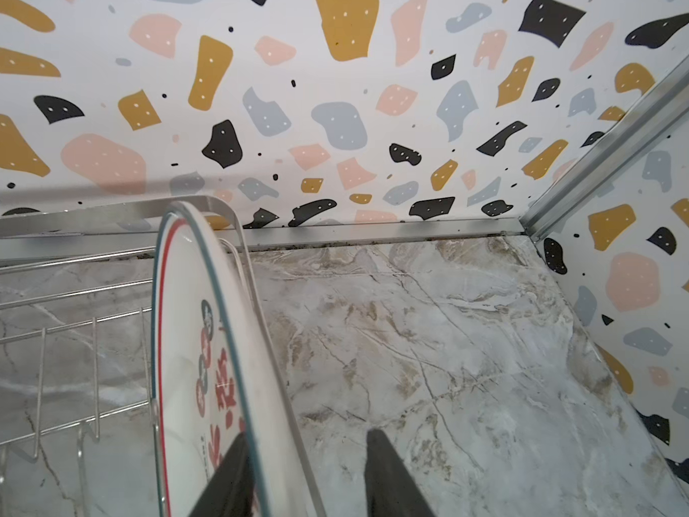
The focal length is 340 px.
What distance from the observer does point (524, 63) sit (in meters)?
0.291

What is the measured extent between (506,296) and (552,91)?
189 millimetres

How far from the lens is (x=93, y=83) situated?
20.4 cm

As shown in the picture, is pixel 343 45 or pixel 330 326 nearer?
pixel 343 45

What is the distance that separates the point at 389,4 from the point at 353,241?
0.203 m

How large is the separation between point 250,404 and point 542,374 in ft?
1.177

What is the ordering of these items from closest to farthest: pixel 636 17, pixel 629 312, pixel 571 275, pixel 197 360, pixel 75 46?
pixel 197 360 < pixel 75 46 < pixel 636 17 < pixel 629 312 < pixel 571 275

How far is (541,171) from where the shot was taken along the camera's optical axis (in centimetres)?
42.3

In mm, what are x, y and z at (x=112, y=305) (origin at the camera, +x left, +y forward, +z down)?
(187, 256, 35)

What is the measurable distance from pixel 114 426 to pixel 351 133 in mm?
276

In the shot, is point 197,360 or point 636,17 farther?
point 636,17

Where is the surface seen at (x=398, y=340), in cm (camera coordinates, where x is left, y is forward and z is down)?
(-4.7, 31.8, 7.0)

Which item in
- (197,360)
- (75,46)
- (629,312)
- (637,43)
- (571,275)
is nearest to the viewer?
(197,360)

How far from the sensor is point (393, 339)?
316 millimetres

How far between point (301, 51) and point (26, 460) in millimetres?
304

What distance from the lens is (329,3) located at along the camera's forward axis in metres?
0.212

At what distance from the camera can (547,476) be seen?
0.295 meters

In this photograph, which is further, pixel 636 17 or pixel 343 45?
pixel 636 17

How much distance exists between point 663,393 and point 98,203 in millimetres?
592

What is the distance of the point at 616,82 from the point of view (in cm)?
33.8

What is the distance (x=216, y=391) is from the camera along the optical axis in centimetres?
15.1

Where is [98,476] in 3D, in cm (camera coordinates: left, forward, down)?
(15.7, 20.1, 12.9)

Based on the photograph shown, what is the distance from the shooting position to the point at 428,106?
0.298 metres
